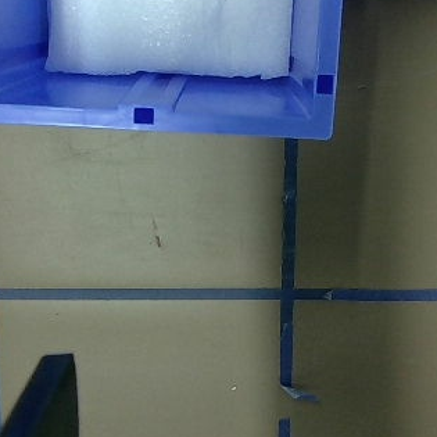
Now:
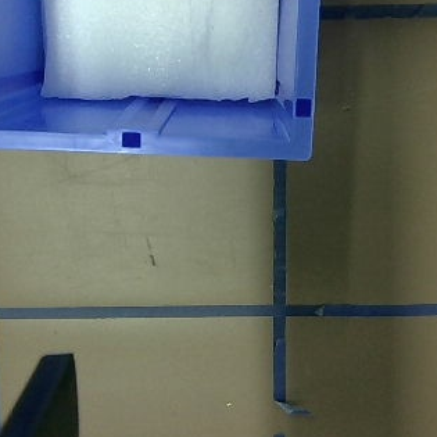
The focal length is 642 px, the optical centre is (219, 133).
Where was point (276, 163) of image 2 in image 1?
[288, 142]
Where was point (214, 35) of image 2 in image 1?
[226, 9]
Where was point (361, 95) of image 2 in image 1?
[376, 73]
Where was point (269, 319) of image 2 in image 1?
[277, 303]
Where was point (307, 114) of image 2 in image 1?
[328, 91]
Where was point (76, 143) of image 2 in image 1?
[85, 119]
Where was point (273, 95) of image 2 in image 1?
[287, 72]
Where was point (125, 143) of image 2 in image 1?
[137, 119]
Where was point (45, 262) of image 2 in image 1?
[47, 243]
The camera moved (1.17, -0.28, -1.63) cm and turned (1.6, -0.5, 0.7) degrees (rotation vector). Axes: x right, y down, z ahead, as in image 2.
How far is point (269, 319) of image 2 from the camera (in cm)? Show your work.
In image 1: (277, 303)
Lens distortion: small
With the camera's turn undone = (277, 303) rotated by (-1.6, 0.5, -0.7) degrees = (285, 322)
Disparity in x = 285 - 269 = 16 px
Pixels from centre = 285 - 219 = 66 px
Depth = (focal length · move right - pixels from centre · move ahead) / disparity = (642 · 1.17 - 66 · (-1.63)) / 16 = (751.14 - (-107.58)) / 16 = 858.72 / 16 = 53.7 cm
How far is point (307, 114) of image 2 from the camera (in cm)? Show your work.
In image 1: (328, 91)
Lens distortion: small
With the camera's turn undone = (328, 91) rotated by (-1.6, 0.5, -0.7) degrees = (333, 108)
Disparity in x = 333 - 307 = 26 px
Pixels from centre = 333 - 219 = 114 px
Depth = (focal length · move right - pixels from centre · move ahead) / disparity = (642 · 1.17 - 114 · (-1.63)) / 26 = (751.14 - (-185.82)) / 26 = 936.96 / 26 = 36.0 cm
